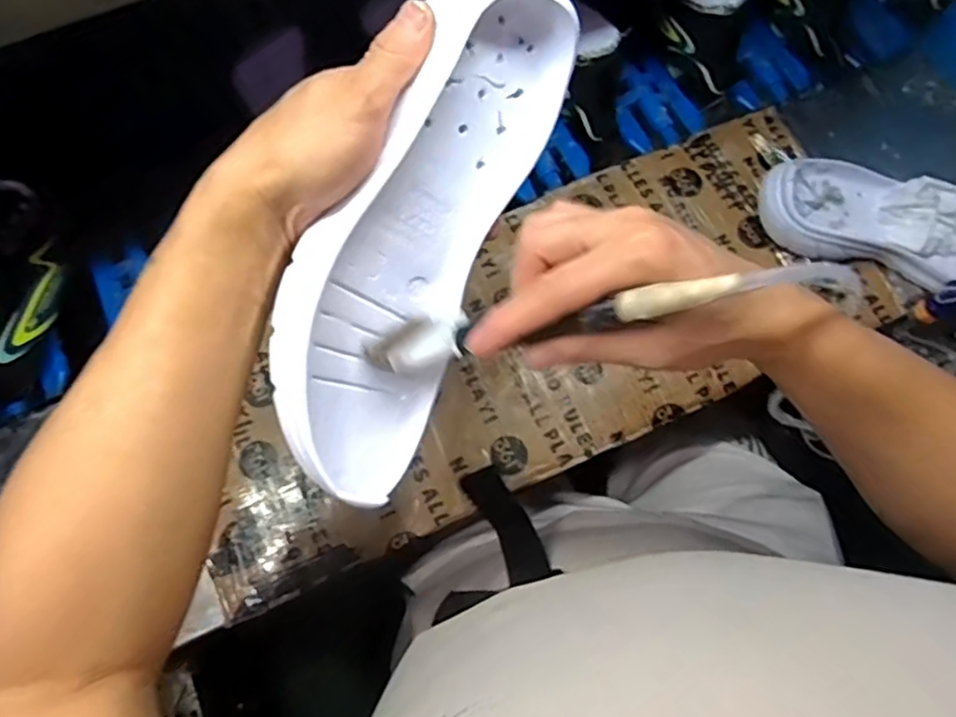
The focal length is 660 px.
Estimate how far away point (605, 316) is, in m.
0.293
